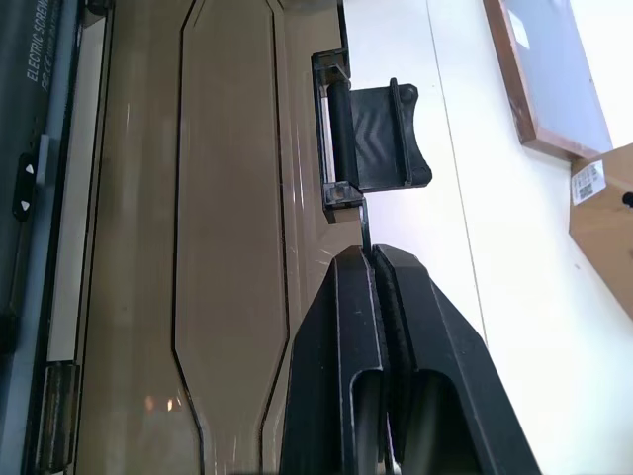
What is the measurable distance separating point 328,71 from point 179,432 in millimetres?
118

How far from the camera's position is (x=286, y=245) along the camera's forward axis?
12.1 centimetres

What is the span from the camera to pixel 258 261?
0.123m

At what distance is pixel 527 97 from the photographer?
38.8cm

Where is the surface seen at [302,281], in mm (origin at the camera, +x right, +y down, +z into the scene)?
(-3, 13, 118)

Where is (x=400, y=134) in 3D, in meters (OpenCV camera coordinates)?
(0.026, -0.030, 0.114)

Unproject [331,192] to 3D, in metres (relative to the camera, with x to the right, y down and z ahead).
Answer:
(0.006, -0.013, 0.111)

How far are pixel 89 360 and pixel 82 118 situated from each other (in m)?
0.083

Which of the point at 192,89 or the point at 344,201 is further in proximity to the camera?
the point at 192,89

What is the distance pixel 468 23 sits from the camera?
0.404m

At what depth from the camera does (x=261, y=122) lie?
132 millimetres

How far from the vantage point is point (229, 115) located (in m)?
0.135

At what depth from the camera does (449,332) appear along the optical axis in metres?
0.064

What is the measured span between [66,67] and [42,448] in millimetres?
125

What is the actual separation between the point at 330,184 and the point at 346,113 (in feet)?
0.074

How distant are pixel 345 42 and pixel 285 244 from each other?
0.066m

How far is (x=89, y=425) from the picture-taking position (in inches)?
4.71

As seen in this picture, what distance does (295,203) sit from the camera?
0.123 metres

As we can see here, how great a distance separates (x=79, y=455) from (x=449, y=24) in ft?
1.414

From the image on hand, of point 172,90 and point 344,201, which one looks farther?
point 172,90
